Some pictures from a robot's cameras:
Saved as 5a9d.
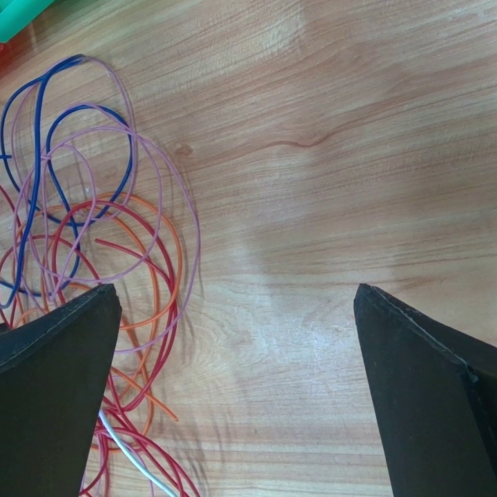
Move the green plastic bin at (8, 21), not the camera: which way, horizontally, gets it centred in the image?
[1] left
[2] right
2
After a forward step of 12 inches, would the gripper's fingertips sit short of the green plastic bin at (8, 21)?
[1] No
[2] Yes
1
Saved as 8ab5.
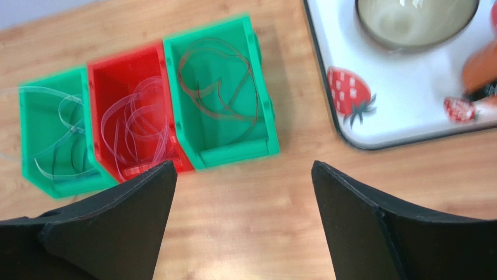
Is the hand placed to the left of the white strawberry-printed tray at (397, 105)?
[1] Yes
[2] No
1
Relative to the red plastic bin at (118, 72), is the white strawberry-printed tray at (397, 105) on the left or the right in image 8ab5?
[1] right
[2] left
1
